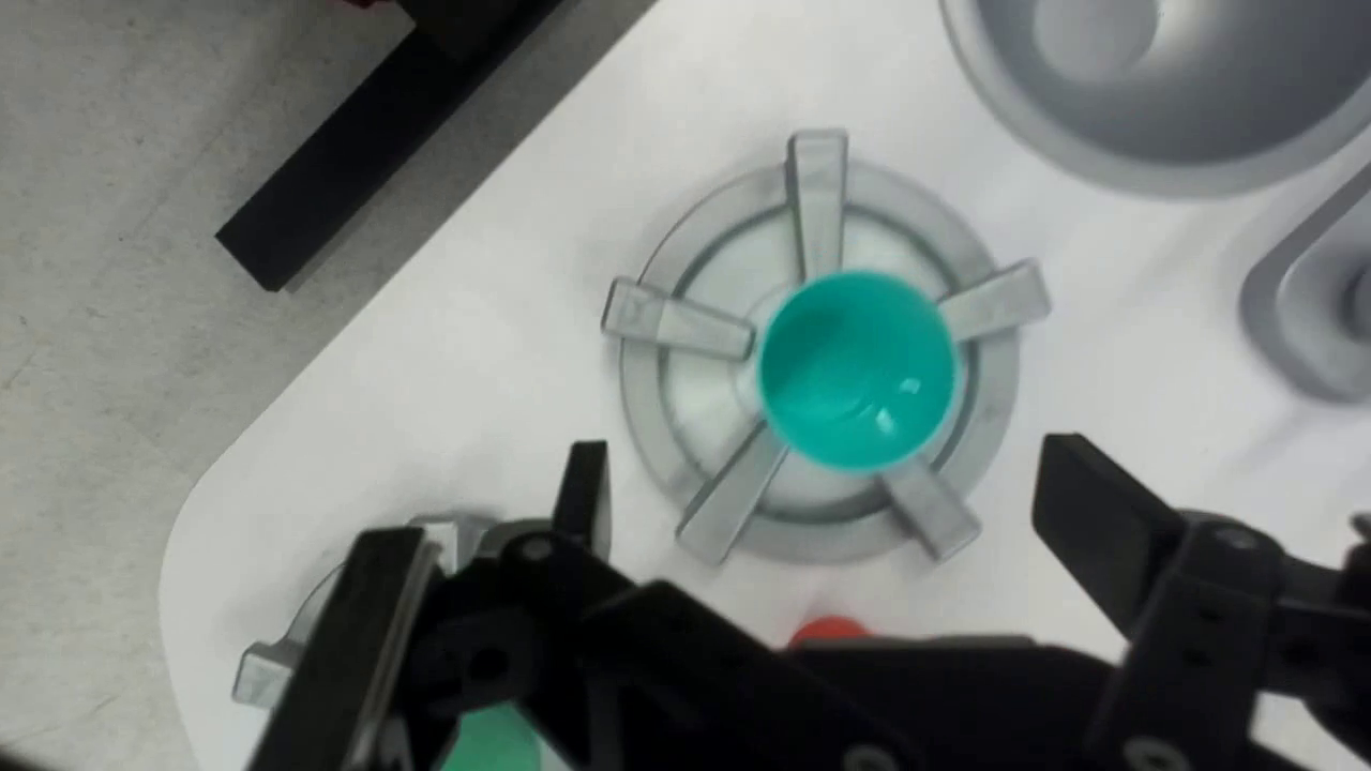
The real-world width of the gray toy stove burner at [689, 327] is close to 13cm.
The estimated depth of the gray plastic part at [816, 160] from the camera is 25cm.
